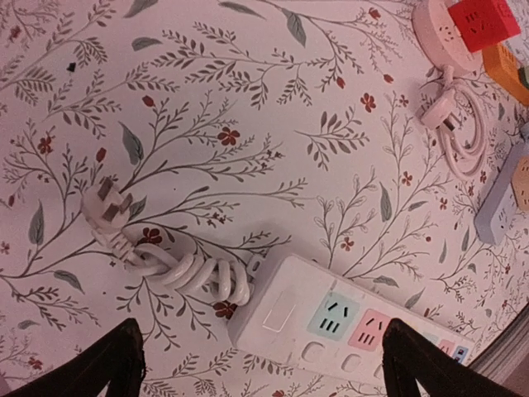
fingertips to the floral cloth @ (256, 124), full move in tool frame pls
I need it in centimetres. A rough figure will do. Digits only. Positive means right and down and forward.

+0, -5, +14

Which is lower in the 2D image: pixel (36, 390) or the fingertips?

pixel (36, 390)

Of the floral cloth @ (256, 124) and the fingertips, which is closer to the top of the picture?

the floral cloth @ (256, 124)

